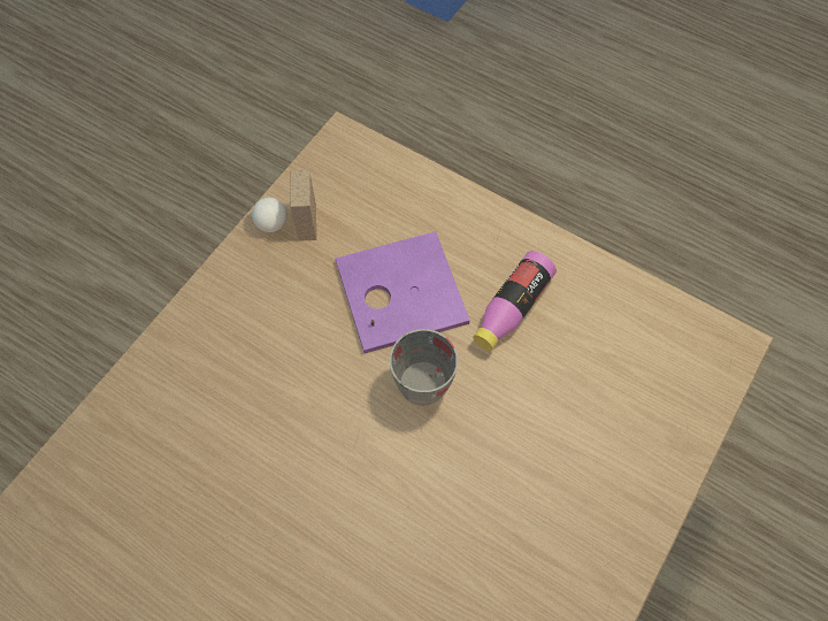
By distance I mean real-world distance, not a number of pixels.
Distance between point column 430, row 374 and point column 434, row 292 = 115 millimetres
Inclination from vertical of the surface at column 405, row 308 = 90°
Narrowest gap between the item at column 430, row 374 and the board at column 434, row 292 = 29 millimetres
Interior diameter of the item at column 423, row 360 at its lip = 78 millimetres
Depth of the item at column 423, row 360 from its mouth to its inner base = 74 millimetres
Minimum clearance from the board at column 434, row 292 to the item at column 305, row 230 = 45 millimetres
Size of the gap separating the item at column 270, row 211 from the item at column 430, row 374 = 260 millimetres
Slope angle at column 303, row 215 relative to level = 90°
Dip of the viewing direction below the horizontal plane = 63°
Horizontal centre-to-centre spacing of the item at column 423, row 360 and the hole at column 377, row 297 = 134 millimetres
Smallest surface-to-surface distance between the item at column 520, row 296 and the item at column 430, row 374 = 48 millimetres
